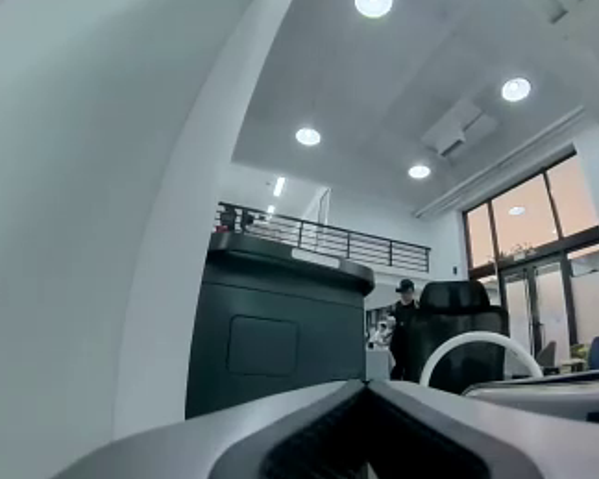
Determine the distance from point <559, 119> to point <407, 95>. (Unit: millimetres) 2889 mm.
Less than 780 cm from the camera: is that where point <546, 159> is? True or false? True.
